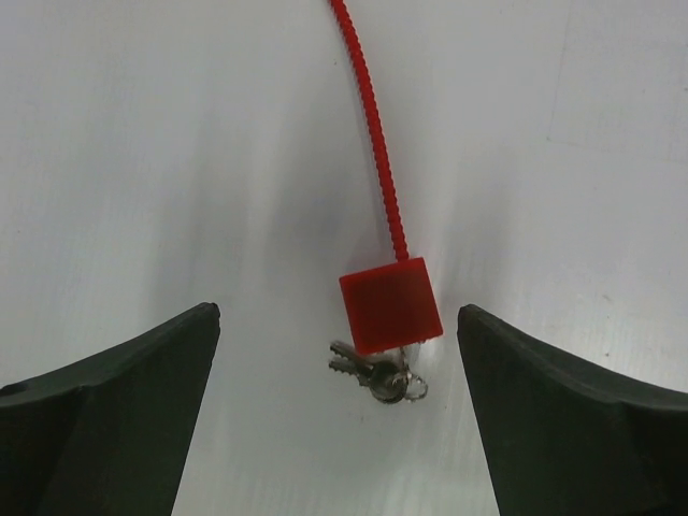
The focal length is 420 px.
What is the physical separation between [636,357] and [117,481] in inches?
7.10

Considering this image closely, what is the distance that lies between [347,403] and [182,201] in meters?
0.110

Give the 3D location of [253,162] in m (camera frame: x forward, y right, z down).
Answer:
(0.177, -0.040, -0.043)

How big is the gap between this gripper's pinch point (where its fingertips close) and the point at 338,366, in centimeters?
3.1

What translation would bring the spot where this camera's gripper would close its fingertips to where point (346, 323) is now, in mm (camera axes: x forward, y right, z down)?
(22, 4, 6)

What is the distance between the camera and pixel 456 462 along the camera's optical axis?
16.7 centimetres

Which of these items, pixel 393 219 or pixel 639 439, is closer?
pixel 639 439

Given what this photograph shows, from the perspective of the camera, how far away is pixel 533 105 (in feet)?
0.558

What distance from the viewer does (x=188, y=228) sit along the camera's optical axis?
6.99 inches

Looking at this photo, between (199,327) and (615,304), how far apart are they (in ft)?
0.515

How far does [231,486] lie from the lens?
0.567 ft

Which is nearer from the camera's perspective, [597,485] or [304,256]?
[597,485]

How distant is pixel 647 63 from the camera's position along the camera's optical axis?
16.8 cm

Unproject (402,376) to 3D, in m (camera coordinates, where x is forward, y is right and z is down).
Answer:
(0.165, 0.022, 0.045)

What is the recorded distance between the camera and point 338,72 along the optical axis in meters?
0.176

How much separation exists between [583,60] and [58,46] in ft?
0.745

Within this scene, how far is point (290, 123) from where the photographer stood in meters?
0.176

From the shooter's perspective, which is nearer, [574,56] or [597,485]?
[597,485]

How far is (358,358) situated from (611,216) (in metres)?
0.117

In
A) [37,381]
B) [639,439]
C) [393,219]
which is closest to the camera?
[639,439]

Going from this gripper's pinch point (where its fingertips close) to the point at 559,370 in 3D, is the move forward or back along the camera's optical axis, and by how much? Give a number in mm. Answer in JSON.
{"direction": "back", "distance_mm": 60}

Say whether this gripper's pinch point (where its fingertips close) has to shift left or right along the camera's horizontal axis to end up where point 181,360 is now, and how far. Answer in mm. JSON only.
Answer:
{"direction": "left", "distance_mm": 43}

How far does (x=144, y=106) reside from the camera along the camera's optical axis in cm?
18.1

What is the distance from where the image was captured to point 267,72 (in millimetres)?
178

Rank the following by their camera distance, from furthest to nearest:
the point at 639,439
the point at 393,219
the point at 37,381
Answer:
the point at 393,219 → the point at 37,381 → the point at 639,439

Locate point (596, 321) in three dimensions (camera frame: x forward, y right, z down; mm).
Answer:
(165, 99, 23)

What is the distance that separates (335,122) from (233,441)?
140 mm
